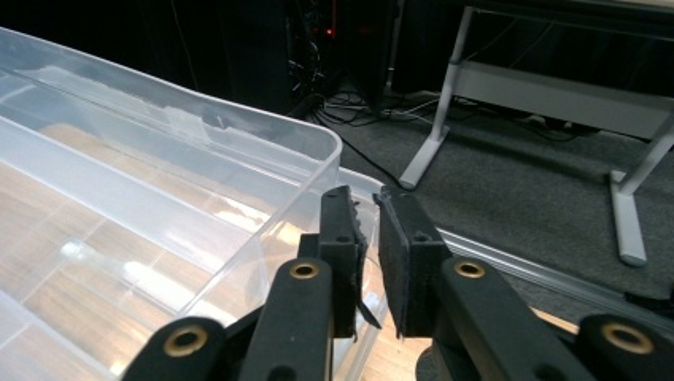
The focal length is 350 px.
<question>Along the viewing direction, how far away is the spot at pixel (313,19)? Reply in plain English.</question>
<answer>The estimated depth of the spot at pixel (313,19) from the camera is 161.2 cm.</answer>
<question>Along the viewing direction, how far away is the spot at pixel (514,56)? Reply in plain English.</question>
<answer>The estimated depth of the spot at pixel (514,56) from the camera is 144.8 cm.</answer>
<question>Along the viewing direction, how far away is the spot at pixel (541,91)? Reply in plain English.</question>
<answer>The estimated depth of the spot at pixel (541,91) from the camera is 126.1 cm.</answer>
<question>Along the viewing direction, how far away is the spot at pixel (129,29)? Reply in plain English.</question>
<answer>The estimated depth of the spot at pixel (129,29) from the camera is 111.4 cm.</answer>
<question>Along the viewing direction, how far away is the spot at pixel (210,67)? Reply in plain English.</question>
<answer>The estimated depth of the spot at pixel (210,67) from the camera is 136.5 cm.</answer>
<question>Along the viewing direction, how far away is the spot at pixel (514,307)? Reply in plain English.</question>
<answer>The estimated depth of the spot at pixel (514,307) from the camera is 6.0 cm.</answer>
